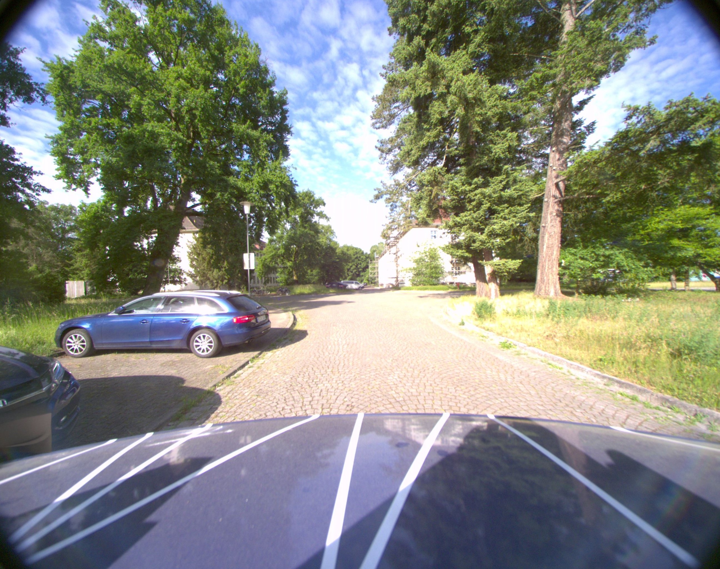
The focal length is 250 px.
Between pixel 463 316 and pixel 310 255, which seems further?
pixel 310 255

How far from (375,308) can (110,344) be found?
1177 centimetres

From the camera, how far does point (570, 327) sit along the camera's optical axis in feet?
22.2

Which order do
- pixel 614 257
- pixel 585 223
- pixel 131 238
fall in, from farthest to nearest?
pixel 131 238 → pixel 585 223 → pixel 614 257

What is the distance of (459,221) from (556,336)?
316 inches

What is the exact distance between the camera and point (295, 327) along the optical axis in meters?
10.3

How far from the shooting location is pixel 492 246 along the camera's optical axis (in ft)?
39.8

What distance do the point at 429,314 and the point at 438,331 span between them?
434 cm

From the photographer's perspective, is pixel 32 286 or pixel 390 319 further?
pixel 32 286

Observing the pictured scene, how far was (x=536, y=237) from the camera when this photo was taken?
15.9m

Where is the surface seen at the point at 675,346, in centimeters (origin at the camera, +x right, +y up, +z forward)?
(513, -96, 413)

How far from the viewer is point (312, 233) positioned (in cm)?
5427

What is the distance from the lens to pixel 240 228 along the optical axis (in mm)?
20348

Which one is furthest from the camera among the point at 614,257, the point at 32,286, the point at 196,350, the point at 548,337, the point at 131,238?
the point at 32,286

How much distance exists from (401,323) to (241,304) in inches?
240

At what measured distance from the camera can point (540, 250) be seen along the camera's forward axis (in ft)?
42.3

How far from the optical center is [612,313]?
28.3ft

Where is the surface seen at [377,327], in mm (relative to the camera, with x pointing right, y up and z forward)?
(590, -1477, 9409)

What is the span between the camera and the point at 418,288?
39735 millimetres

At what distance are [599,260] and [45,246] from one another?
102m

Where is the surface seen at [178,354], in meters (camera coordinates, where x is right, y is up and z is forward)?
(-3.90, -1.43, 5.39)

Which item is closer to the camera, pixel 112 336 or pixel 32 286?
pixel 112 336

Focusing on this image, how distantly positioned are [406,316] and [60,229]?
92666 mm
